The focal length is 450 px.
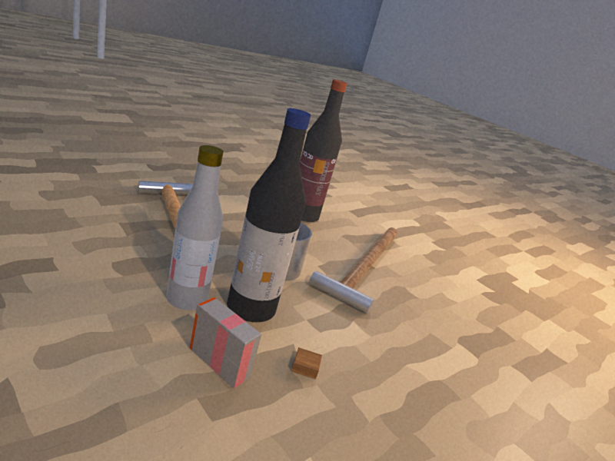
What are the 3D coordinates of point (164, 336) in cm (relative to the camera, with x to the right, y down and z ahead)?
(-18.5, 13.8, 57.8)

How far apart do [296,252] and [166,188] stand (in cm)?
33.7

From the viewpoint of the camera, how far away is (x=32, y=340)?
0.520 metres

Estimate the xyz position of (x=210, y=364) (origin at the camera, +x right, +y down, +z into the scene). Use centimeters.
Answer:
(-12.0, 16.5, 55.0)

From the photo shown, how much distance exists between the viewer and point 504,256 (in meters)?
1.105

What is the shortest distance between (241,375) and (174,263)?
18.1 cm

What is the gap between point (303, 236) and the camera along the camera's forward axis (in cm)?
79.4

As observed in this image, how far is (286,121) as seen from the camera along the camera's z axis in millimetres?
546

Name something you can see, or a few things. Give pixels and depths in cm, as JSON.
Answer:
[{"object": "bottle", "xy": [270, 227], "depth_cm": 57.8}, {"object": "hammer", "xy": [354, 276], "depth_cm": 78.5}, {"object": "box", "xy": [224, 341], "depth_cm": 52.2}]

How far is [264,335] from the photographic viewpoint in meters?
0.629

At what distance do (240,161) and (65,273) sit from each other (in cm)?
65.6

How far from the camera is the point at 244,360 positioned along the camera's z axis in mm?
520

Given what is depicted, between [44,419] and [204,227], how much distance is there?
0.266 m

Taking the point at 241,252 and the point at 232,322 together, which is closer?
the point at 232,322

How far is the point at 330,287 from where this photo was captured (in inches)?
29.32

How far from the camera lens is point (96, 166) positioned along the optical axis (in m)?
0.972

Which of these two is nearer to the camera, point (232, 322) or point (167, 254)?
point (232, 322)

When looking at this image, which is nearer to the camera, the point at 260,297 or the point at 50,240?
the point at 260,297
